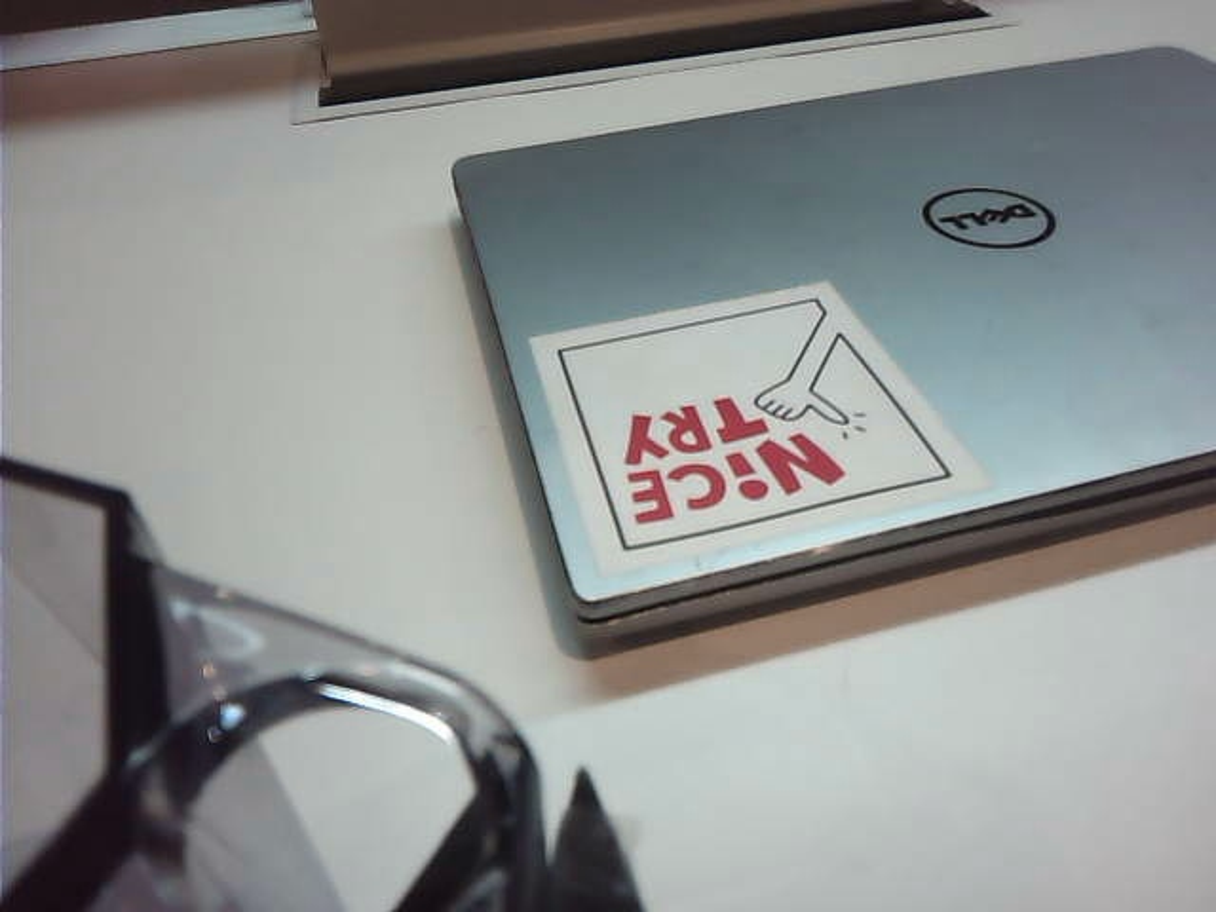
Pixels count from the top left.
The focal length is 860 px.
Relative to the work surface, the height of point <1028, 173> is 22 mm.
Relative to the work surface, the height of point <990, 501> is 20 mm.
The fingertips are 66 mm off the work surface.
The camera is 158 mm above the work surface.
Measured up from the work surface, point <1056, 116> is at 22 mm.
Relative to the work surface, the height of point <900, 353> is 21 mm.
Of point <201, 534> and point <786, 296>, point <201, 534> is lower.
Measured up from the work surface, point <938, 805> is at 0 mm.
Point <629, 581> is 19 mm above the work surface.
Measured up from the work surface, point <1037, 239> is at 21 mm.
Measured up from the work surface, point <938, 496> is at 20 mm.
